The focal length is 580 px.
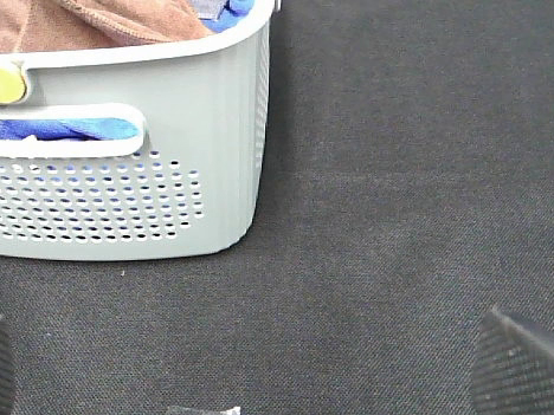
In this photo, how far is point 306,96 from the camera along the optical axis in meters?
0.538

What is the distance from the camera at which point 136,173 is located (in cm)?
33.4

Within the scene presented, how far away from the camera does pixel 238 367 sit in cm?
37.0

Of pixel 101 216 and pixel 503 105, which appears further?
pixel 503 105

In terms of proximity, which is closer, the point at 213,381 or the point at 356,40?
the point at 213,381

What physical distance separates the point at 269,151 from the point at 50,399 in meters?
0.251

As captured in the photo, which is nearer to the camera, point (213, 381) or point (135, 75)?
point (135, 75)

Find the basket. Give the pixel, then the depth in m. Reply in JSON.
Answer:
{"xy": [104, 168], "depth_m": 0.330}

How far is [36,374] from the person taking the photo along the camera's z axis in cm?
36.3

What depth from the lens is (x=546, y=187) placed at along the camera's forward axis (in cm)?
47.2

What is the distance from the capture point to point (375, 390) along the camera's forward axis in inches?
14.31

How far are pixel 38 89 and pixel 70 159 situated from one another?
5.1 centimetres

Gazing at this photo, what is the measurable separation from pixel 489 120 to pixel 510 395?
447 millimetres

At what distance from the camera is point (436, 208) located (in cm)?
45.6

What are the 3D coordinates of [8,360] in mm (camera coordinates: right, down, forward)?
(-54, 31, 117)

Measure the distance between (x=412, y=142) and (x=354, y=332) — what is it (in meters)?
0.189

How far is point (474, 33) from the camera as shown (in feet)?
1.973

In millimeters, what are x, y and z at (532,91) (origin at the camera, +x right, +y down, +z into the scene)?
(229, -105, 545)
